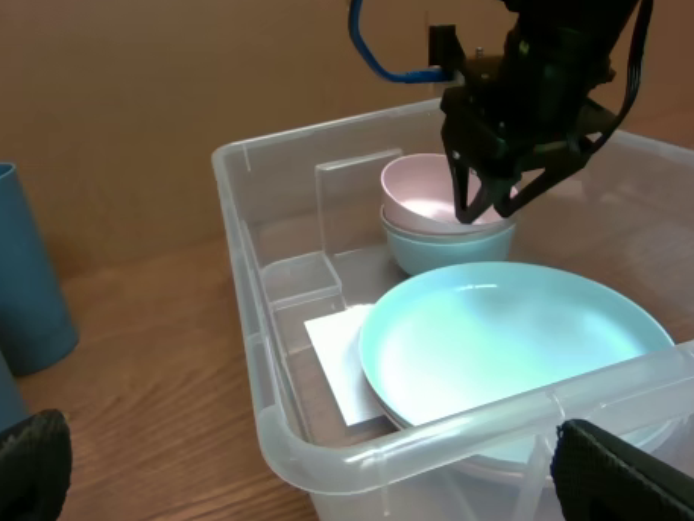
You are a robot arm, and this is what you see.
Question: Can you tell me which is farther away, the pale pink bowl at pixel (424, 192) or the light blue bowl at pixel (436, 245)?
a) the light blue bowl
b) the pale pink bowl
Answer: b)

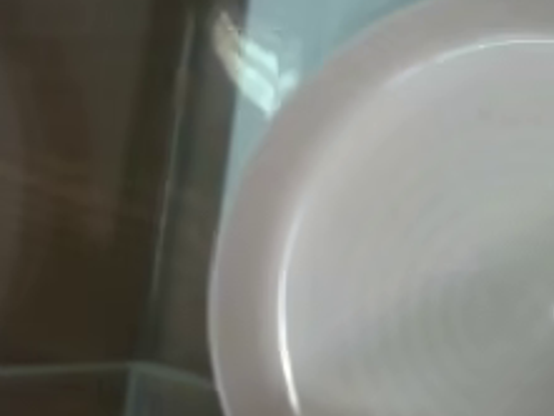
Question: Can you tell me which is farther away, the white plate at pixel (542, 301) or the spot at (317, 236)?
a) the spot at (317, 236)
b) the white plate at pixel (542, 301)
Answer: a)

